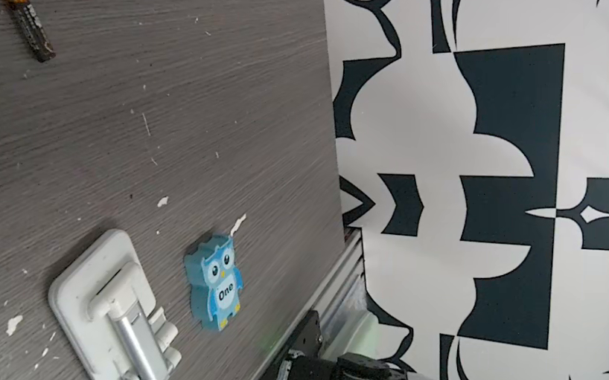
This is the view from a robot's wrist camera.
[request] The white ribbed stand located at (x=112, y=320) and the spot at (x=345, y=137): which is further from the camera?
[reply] The spot at (x=345, y=137).
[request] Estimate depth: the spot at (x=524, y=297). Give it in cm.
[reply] Around 75.9 centimetres.
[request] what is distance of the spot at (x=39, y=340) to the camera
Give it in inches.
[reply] Around 11.3 inches.
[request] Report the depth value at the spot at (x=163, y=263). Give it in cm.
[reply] Around 38.7 centimetres.
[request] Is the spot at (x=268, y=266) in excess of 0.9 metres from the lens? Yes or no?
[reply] No.
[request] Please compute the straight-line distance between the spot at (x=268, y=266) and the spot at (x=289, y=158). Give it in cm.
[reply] Around 12.2 centimetres.
